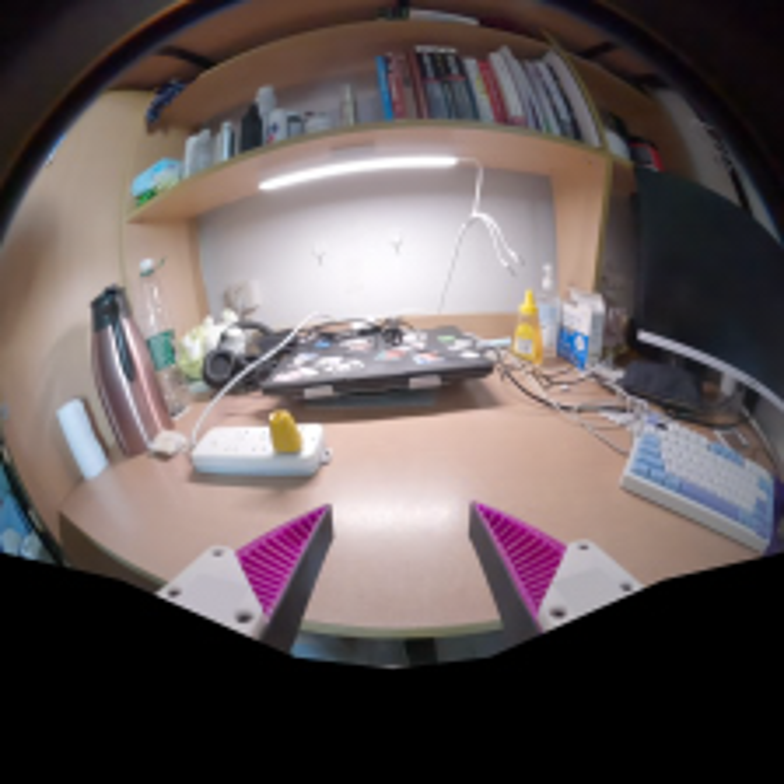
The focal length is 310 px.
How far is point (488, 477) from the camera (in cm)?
31.1
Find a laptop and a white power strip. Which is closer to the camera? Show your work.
Laptop: at (320, 365), depth ≈ 49.2 cm
White power strip: at (225, 449), depth ≈ 33.9 cm
Compare the depths: 33.9 < 49.2
Closer to the camera: white power strip
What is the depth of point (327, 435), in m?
0.415
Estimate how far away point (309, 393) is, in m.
0.443
